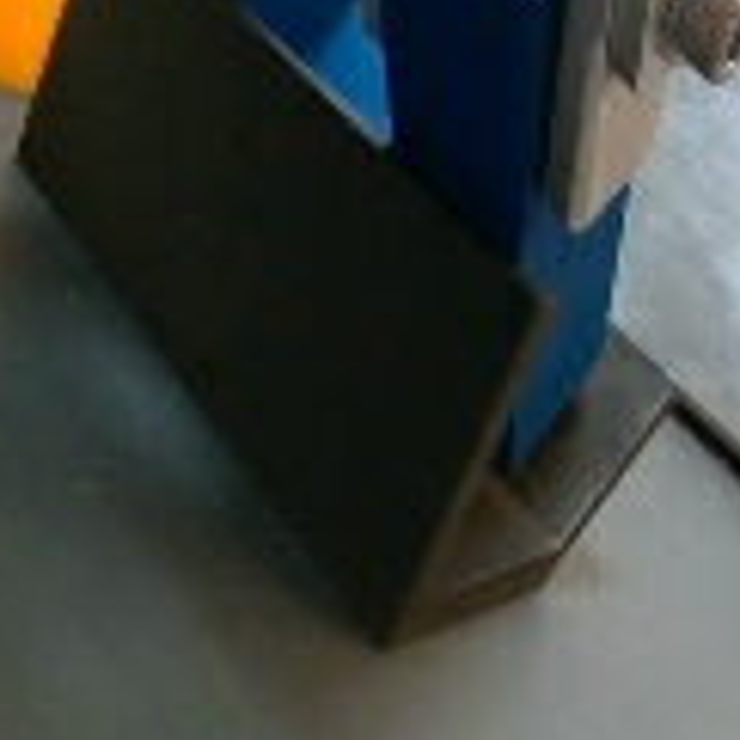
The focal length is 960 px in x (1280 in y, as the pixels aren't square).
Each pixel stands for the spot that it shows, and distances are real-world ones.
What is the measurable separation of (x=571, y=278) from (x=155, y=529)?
76 millimetres

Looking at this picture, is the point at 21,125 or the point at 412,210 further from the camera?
the point at 21,125

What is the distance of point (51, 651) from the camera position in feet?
0.39

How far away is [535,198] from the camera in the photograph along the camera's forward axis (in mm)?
138

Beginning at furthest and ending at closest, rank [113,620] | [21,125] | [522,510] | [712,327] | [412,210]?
[712,327] > [21,125] > [522,510] > [412,210] > [113,620]

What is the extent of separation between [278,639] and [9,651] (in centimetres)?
3.9

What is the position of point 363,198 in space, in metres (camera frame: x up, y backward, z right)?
(0.021, -0.155, -0.001)

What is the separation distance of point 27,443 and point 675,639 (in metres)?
0.14

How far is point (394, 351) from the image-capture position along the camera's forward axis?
0.15 meters

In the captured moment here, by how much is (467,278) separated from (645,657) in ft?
0.29

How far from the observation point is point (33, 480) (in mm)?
138

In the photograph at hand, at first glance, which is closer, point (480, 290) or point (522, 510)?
point (480, 290)

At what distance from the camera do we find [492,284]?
0.14m

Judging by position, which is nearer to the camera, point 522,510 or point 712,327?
point 522,510

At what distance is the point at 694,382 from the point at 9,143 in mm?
252

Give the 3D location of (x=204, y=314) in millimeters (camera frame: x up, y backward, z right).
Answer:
(8, -176, -29)

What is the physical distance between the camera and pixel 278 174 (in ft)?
0.54

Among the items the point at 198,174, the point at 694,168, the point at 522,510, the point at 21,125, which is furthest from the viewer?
the point at 694,168

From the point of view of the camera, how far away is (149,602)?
0.436 feet

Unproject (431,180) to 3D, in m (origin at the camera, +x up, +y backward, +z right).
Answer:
(0.023, -0.150, 0.010)

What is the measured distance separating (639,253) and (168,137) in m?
0.25

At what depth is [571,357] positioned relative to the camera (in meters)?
0.19

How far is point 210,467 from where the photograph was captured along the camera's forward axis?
16.5 cm
